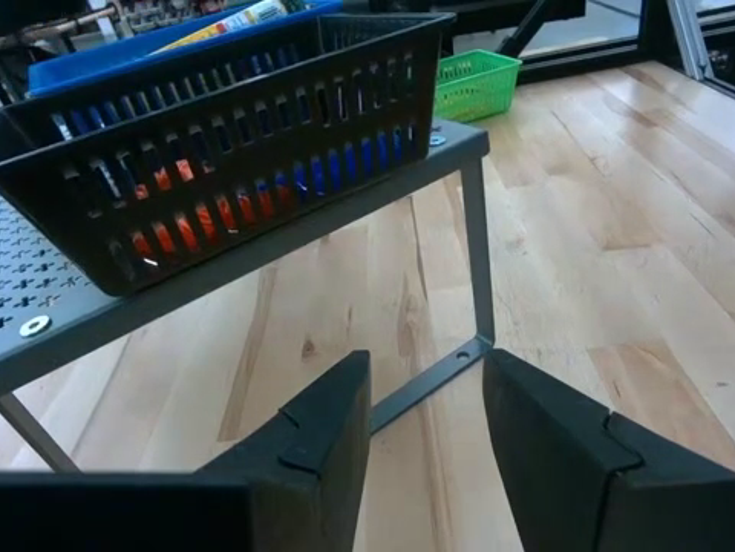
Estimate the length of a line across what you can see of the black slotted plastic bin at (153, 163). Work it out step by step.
True size ≈ 13.9 cm
Edge pixels: (22, 212), (432, 94)
Apparent size = √((432 − 22)² + (212 − 94)²) = 427 px
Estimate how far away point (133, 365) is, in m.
0.346
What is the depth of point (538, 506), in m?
0.077
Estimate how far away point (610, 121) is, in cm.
53.5
